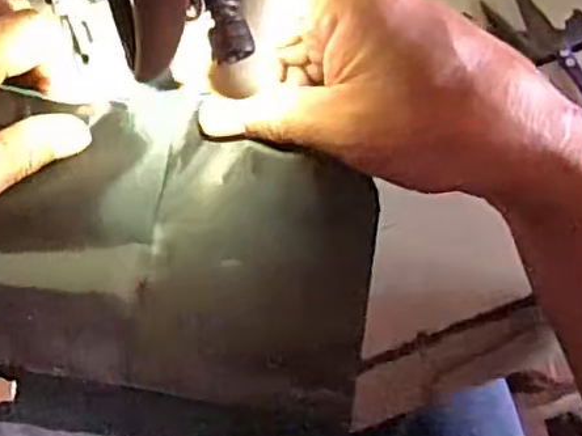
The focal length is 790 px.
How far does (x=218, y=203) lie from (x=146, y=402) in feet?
0.264

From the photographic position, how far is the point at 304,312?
1.023 ft

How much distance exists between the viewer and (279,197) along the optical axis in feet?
1.009

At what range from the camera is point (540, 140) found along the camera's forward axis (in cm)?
26.3

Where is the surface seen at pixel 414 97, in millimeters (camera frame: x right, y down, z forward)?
(39, -40, 260)

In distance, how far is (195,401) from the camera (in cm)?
30.8

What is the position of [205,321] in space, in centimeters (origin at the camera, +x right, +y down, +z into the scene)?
(-3.5, 3.9, 30.8)

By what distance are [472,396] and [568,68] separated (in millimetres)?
249

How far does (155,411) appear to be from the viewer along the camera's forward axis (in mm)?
305

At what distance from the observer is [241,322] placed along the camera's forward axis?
12.22 inches

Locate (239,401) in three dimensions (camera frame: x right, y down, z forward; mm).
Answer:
(-22, 69, 311)

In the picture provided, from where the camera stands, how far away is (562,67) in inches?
14.37

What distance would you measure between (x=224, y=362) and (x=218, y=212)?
5.7cm

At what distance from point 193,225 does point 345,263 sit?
0.060 m

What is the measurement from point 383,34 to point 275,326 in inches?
4.75

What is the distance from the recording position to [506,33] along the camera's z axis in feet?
1.200

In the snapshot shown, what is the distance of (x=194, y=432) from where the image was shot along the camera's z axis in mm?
310

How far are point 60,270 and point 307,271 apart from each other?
0.095 m
